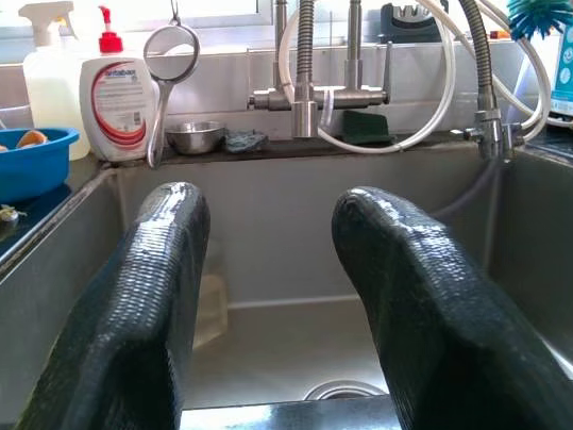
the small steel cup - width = 7.7 cm.
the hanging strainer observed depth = 56.5 cm.
